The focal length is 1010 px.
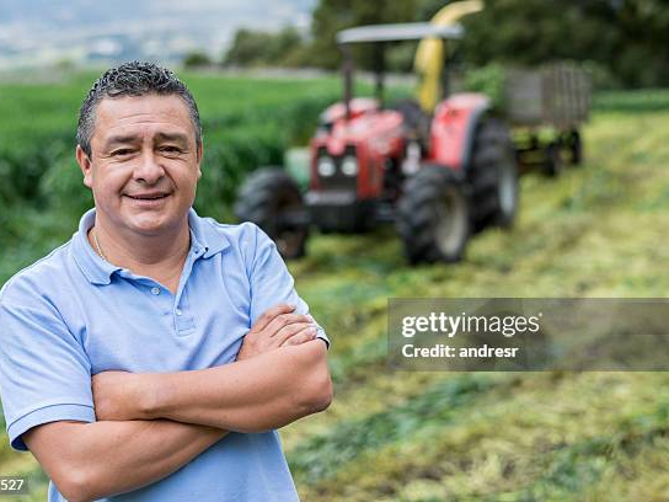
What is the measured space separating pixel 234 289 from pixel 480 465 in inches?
98.8

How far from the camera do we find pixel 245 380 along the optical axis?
5.77ft

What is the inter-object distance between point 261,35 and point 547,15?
76.0 ft

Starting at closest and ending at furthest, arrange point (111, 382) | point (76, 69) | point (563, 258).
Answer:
1. point (111, 382)
2. point (563, 258)
3. point (76, 69)

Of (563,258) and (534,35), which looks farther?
(534,35)

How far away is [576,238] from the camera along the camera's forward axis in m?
8.70

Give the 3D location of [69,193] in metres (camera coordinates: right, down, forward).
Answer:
(-2.13, -0.46, 8.12)

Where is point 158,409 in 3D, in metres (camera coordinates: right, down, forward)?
(-0.30, 0.27, 1.70)

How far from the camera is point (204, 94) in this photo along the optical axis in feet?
59.7

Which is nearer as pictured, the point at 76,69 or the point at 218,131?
the point at 218,131

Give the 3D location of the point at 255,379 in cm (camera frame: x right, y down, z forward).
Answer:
(-14, 22, 177)

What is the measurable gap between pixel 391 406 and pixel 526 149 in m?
6.99

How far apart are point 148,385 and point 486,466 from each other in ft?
8.66

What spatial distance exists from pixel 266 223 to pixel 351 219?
2.09 feet

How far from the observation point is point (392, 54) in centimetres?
2937

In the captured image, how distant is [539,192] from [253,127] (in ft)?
10.5

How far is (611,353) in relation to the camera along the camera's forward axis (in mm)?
5425

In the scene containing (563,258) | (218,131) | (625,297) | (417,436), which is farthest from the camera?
(218,131)

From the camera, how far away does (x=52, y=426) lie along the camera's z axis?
167cm

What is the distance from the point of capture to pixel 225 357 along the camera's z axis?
1831mm

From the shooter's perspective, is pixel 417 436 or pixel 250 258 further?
pixel 417 436

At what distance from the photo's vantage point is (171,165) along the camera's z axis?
176 centimetres

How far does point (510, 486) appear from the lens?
3.93m
